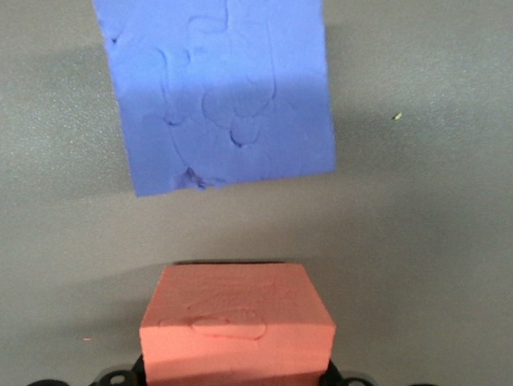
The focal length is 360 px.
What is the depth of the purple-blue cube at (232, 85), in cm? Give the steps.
Actual size ~ 6.0 cm
Opposite edges: (116, 96), (327, 77)
Size in the image = sqrt((327 - 116)**2 + (96 - 77)**2) = 212 px
Distance = focal length * actual size / size in the image = 360 * 6.0 / 212 = 10.2 cm
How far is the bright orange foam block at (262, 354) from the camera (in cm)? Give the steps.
Actual size ~ 6.2 cm
Opposite edges: (143, 354), (329, 354)
Size in the image = 329 - 143 = 186 px
Distance = focal length * actual size / size in the image = 360 * 6.2 / 186 = 12.0 cm
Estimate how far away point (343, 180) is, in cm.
17.2
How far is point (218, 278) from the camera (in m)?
0.152
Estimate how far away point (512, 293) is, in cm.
19.6
